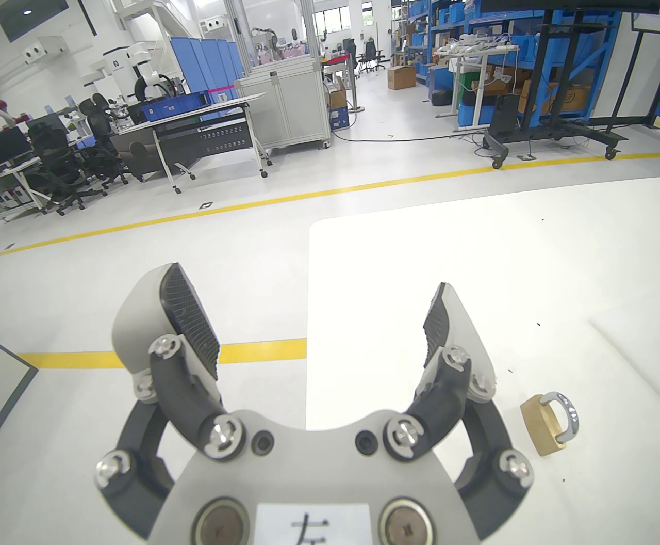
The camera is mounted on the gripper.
The range from the camera to the surface at (526, 454) is 21 centimetres.
The distance between the lens and the surface at (303, 321) is 120 centimetres.
Depth-wise, of the surface at (57, 221) and the lock located at (547, 424), the nearer is the lock located at (547, 424).
The difference in camera distance, the surface at (539, 154) minus the surface at (557, 220), is 156 centimetres.
The range from the camera to the surface at (87, 336) is 142 centimetres.
The lock located at (547, 424) and the surface at (539, 154) are 267 centimetres apart.
Along the camera's viewing axis, the surface at (378, 250) is 43 centimetres out.
